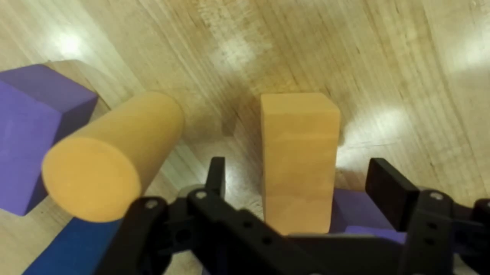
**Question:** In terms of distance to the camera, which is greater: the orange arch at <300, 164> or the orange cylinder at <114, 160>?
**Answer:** The orange arch.

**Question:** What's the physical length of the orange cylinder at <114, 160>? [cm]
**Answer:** 8.1cm.

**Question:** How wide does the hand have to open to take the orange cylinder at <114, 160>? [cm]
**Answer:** 3.4cm.

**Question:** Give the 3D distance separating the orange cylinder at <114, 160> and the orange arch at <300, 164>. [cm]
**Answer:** 8.8cm.

